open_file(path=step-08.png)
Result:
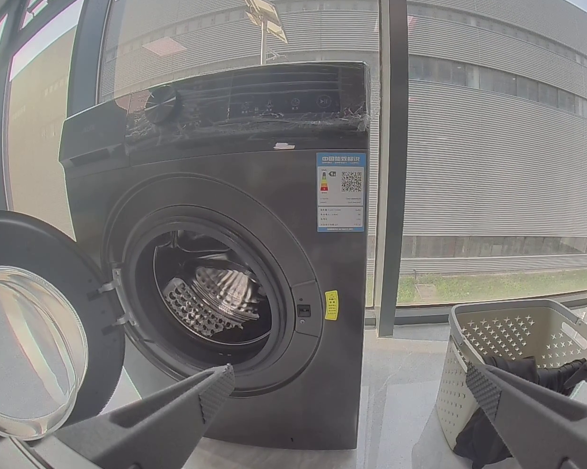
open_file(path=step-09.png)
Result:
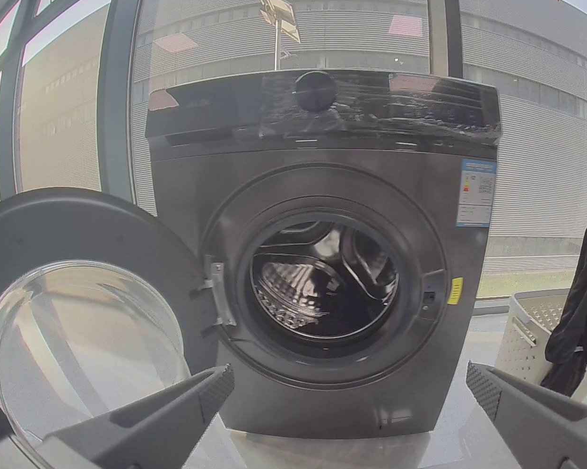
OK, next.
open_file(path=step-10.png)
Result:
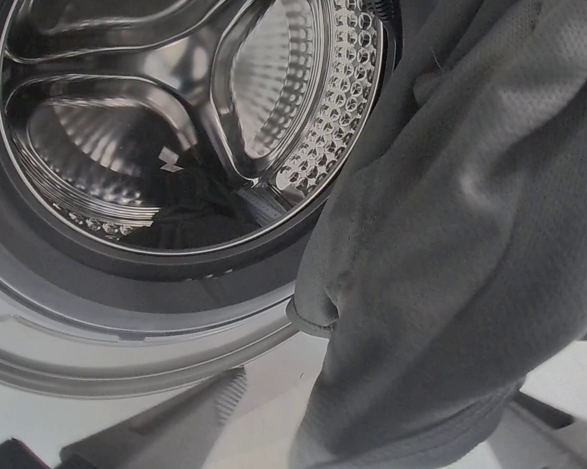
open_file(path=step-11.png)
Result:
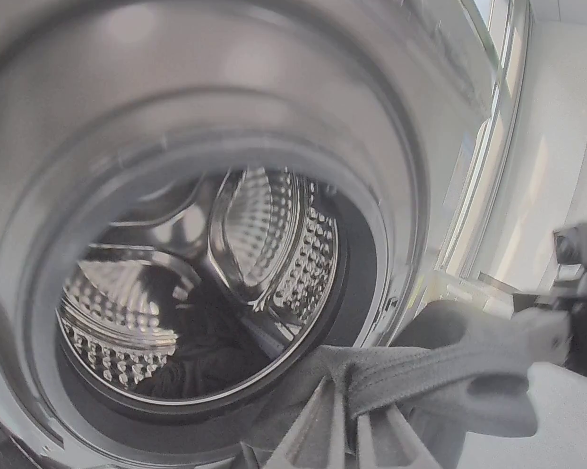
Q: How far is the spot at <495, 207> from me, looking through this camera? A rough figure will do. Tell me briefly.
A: Looks like 1702 millimeters.
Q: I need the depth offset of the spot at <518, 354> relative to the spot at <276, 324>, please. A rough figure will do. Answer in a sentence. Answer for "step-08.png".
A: The spot at <518, 354> is farther by 98 millimeters.
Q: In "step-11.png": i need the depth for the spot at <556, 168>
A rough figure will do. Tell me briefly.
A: 1261 millimeters or so.
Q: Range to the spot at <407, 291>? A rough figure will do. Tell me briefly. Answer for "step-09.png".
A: 392 millimeters from the camera.
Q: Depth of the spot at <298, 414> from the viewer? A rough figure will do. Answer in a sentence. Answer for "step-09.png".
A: The camera is 514 millimeters from the spot at <298, 414>.
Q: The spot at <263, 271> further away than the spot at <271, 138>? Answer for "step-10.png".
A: No
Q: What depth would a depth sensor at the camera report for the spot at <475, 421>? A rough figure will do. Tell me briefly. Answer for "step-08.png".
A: Maybe 319 millimeters.
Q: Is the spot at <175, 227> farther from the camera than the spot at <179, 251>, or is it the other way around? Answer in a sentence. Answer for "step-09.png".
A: The spot at <175, 227> lies farther out.
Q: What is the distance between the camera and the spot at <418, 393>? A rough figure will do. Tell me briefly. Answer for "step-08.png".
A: 639 millimeters from the camera.
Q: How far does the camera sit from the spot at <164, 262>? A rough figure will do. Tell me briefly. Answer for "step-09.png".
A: Roughly 354 millimeters from the viewpoint.
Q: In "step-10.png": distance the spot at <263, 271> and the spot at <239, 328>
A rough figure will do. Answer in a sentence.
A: The distance is about 56 millimeters.
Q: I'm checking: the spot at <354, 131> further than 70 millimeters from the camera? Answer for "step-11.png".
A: Yes
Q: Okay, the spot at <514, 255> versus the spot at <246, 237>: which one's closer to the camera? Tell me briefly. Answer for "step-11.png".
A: the spot at <246, 237>
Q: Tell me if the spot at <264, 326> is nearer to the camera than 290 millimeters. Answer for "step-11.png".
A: No
